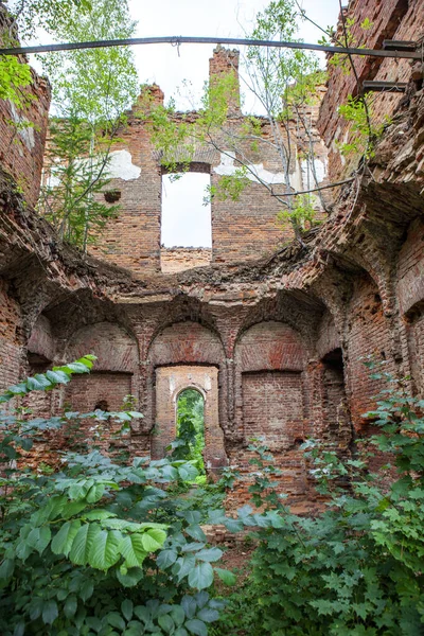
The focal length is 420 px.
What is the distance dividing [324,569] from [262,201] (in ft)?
28.4

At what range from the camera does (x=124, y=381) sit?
9.18 m

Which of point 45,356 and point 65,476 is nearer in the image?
point 65,476

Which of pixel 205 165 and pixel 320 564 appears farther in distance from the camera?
pixel 205 165

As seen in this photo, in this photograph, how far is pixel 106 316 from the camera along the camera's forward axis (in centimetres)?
911

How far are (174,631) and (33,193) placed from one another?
8440 millimetres

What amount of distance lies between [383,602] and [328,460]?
1.04 m

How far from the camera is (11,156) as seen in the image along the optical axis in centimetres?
770

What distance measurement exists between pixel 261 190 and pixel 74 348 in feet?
19.7

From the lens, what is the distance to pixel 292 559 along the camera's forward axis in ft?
12.0

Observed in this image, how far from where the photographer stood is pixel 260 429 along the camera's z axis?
8.79 meters

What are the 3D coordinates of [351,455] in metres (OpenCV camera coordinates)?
(2.51, 2.47, 7.52)

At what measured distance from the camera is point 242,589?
4922mm

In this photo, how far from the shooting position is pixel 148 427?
8.64 metres

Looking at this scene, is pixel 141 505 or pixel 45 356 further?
pixel 45 356

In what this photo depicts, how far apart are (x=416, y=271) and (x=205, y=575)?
4.27 meters

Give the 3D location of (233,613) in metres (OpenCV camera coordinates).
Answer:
(0.22, 3.03, 4.28)

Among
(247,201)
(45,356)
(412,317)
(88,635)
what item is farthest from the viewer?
(247,201)

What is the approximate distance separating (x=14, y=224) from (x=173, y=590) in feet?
15.8

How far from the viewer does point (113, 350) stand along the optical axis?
357 inches

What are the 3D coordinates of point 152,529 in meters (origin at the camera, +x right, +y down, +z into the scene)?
(-0.28, 1.00, 1.98)

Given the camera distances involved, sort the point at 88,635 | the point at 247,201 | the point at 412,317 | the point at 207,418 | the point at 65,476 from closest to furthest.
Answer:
the point at 88,635 < the point at 65,476 < the point at 412,317 < the point at 247,201 < the point at 207,418

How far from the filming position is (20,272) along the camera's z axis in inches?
252
